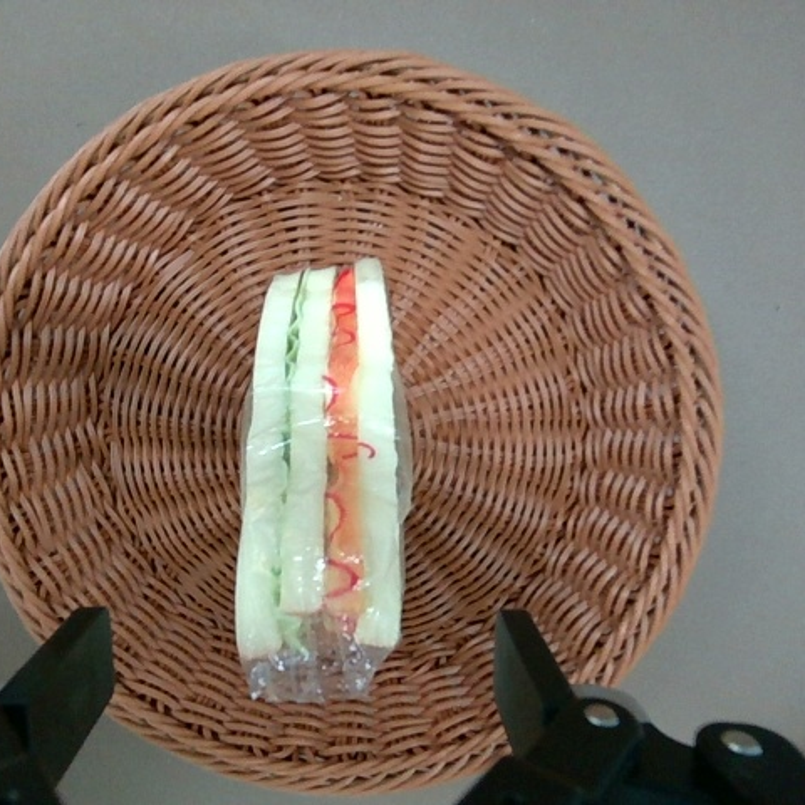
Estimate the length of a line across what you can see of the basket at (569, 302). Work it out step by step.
Real size ≈ 28.9 cm
Opposite edges: (24, 621), (652, 218)
Size in pixels = √((652 - 24)² + (621 - 218)²) = 746 px
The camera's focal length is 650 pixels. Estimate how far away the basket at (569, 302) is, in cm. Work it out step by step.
Distance from the camera = focal length × real size / size in pixels = 650 × 28.9 / 746 = 25.2 cm
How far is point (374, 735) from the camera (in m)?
0.279
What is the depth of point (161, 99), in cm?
23.1
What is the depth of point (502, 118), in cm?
22.4
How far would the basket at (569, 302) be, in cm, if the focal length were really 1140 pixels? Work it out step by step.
Distance from the camera = focal length × real size / size in pixels = 1140 × 28.9 / 746 = 44.2 cm
